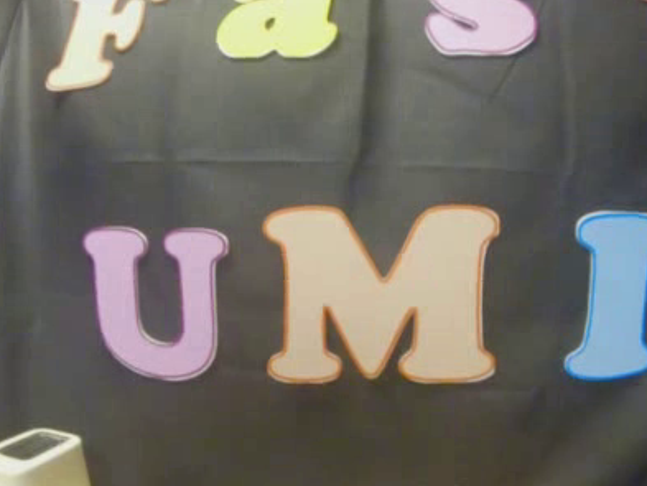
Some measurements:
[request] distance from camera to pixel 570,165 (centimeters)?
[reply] around 86.0 cm
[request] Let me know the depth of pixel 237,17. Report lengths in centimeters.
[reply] around 99.1 cm
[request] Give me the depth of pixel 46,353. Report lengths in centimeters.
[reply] around 95.6 cm
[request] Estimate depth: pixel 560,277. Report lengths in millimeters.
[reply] around 835 mm
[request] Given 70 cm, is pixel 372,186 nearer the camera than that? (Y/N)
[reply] N
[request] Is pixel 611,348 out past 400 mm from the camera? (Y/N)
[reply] Y
